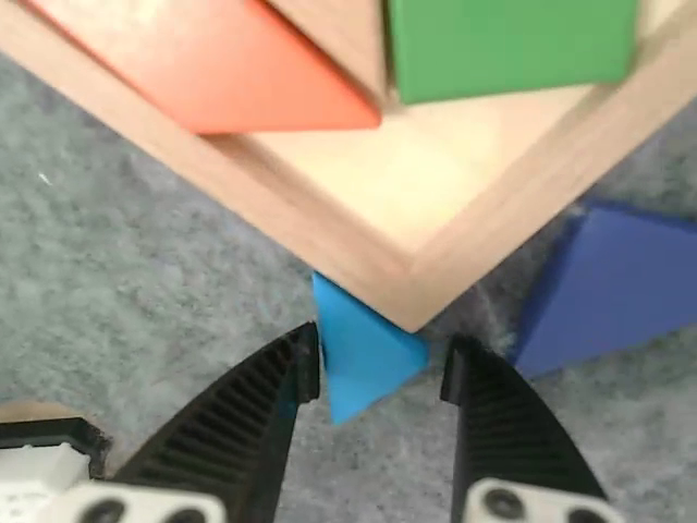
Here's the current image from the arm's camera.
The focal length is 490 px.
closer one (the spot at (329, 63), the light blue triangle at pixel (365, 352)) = the spot at (329, 63)
